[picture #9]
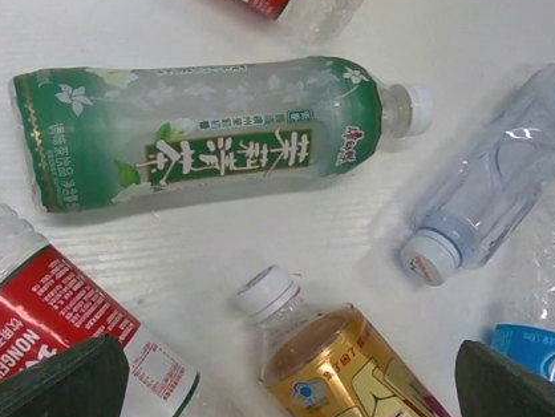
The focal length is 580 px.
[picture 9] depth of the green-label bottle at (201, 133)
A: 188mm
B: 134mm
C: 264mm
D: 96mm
C
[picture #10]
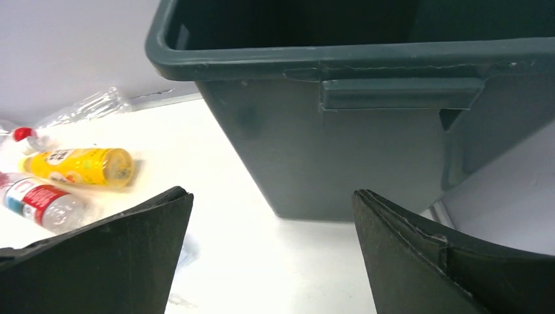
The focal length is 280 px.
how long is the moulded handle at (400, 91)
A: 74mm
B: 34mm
A
